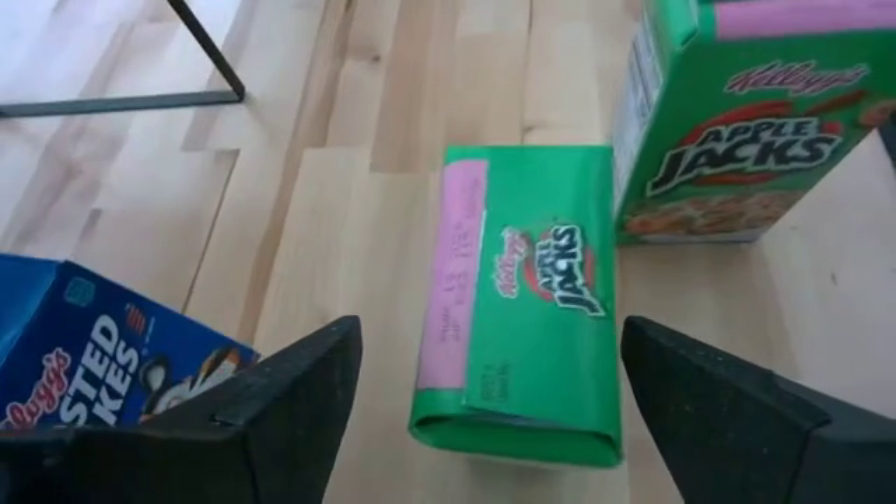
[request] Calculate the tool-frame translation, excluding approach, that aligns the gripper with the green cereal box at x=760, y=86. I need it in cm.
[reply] right: 8.1, up: 5.7
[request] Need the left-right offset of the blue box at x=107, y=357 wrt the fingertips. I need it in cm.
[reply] left: 10.8
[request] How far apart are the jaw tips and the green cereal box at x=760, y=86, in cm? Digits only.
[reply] 10.9
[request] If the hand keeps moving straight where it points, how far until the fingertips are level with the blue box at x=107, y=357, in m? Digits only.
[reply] 0.013
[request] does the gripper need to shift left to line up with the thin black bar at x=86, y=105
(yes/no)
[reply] Yes.
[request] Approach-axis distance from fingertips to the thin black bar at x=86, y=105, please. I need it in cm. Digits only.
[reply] 23.8
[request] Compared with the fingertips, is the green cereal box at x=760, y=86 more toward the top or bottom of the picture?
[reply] Top.
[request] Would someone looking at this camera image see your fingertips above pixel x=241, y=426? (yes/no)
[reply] Yes.
